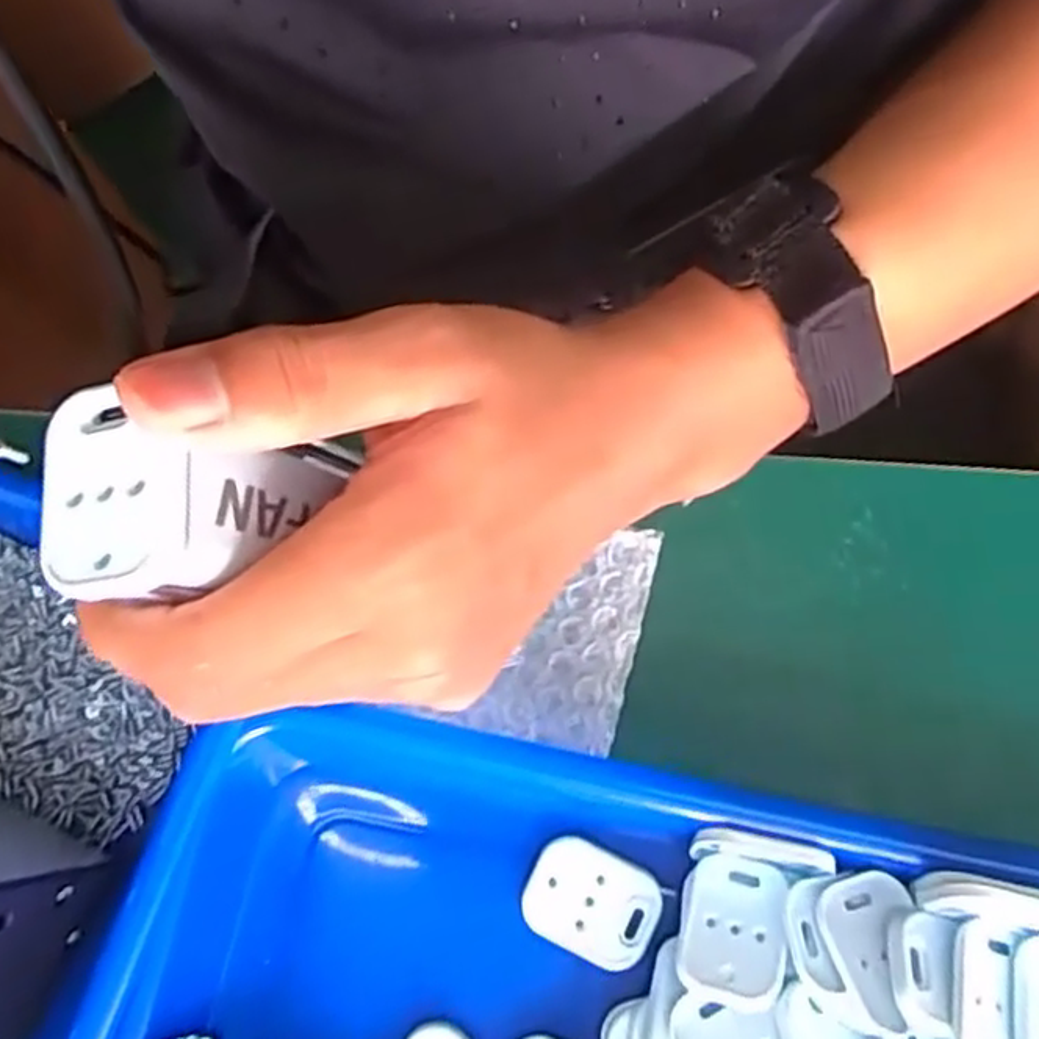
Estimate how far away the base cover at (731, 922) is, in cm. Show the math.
Edge pixels: (731, 855), (732, 1008)
Physical size ≈ 4.3 cm
Size in pixels = √((732 − 731)² + (1008 − 855)²) = 153 px
Focal length ≈ 970 px
Distance = focal length × physical size / size in pixels = 970 × 4.3 / 153 = 27.3 cm
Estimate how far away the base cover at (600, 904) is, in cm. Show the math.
Edge pixels: (529, 873), (653, 935)
Physical size ≈ 4.1 cm
Size in pixels = √((653 − 529)² + (935 − 873)²) = 139 px
Distance = focal length × physical size / size in pixels = 970 × 4.1 / 139 = 28.6 cm
